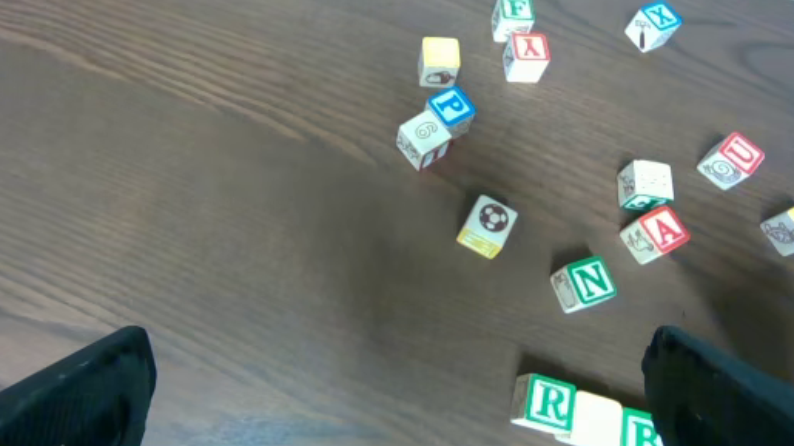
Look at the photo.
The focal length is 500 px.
Operator: Jaw opening for the pale wooden cube at (492, 218)?
Robot: 1.1 inches.
Operator: Not the pixel distance, the real one: how far is the pale block at (512, 17) from the plain-sided block at (643, 178)?
Robot: 7.0 inches.
Operator: How far is the pale block at (512, 17) from where the picture was taken?
Robot: 17.4 inches.
Operator: How far into the scene is the plain-sided block at (643, 178), counting from the camera?
Robot: 15.1 inches.
